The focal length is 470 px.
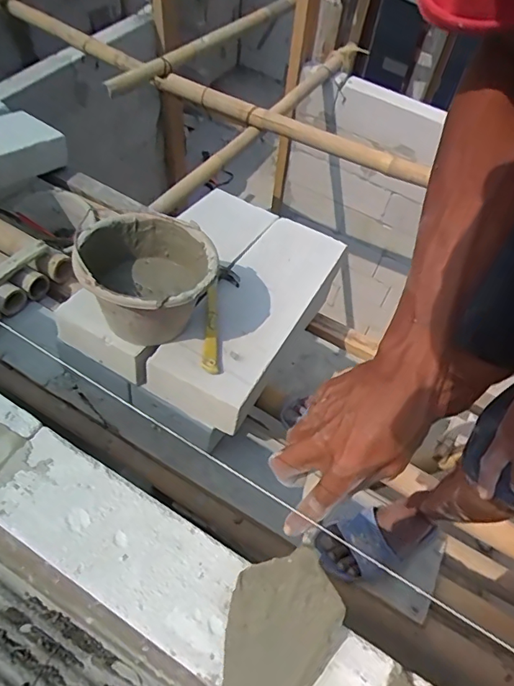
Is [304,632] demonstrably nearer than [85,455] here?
Yes

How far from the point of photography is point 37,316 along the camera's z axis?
42.66 inches

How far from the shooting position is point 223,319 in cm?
93.7

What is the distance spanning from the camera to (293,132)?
1699 mm

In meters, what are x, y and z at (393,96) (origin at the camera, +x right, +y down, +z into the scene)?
(0.563, -1.015, 1.934)

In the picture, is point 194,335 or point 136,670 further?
point 136,670

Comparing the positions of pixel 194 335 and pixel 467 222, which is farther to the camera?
pixel 194 335

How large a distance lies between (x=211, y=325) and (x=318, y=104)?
1.494m

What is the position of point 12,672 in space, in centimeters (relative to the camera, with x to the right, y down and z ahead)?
(-85.4, 115.1, 164.3)

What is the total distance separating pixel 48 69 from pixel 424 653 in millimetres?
2057

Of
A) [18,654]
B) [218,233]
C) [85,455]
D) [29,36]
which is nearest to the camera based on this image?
[85,455]

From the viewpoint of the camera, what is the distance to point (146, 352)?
866 millimetres

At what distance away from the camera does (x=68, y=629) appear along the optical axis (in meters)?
1.732

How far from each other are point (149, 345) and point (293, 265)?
16.06 inches

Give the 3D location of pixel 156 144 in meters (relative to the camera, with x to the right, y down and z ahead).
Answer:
(-0.509, -1.000, 2.372)

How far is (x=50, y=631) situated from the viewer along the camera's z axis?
1.716 meters

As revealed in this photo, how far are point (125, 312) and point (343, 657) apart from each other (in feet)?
1.939

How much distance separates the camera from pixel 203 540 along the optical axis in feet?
1.484

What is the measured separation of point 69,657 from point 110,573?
1.656 meters

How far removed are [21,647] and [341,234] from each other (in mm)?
2234

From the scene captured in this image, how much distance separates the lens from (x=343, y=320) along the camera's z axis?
290.2cm

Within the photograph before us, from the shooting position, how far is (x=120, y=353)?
0.882 m

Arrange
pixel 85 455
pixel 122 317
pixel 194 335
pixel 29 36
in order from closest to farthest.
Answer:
pixel 85 455, pixel 122 317, pixel 194 335, pixel 29 36
